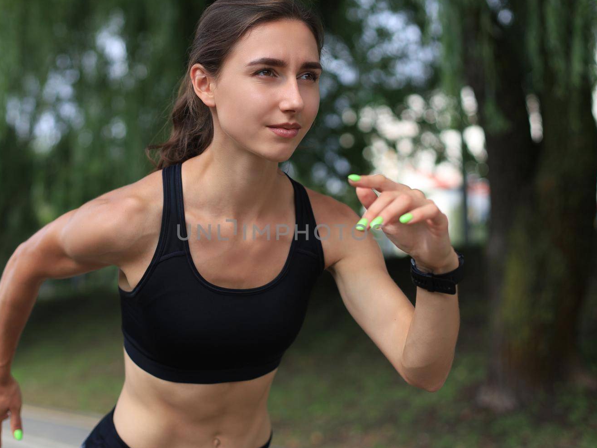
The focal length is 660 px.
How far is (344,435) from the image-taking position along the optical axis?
5.71 m

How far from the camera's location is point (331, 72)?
6926 millimetres

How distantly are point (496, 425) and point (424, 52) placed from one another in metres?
3.63

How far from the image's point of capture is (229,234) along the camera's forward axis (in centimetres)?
178

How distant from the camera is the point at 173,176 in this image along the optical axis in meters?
1.79

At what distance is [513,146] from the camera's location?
5.21m

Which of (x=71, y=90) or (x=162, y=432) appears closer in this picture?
(x=162, y=432)

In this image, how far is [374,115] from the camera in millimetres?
7288

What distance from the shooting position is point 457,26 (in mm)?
3512

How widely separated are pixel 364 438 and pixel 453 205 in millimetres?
5779

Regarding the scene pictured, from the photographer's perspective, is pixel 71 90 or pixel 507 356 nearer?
pixel 507 356

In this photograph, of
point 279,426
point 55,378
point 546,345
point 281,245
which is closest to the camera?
point 281,245

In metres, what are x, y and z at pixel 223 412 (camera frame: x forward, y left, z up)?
(1.86, 0.21, -0.53)

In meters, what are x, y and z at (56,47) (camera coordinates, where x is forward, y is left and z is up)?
(5.89, 2.17, 1.58)

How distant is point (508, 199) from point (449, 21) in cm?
220

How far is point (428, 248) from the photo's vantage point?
4.47ft

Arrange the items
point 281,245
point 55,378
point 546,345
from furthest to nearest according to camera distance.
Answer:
1. point 55,378
2. point 546,345
3. point 281,245

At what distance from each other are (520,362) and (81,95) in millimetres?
4569

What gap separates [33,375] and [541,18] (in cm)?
822

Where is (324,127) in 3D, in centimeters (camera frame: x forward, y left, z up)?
(687, -27, 100)

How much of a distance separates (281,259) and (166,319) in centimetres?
35

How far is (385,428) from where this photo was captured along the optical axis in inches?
222

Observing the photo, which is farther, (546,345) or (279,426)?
(279,426)
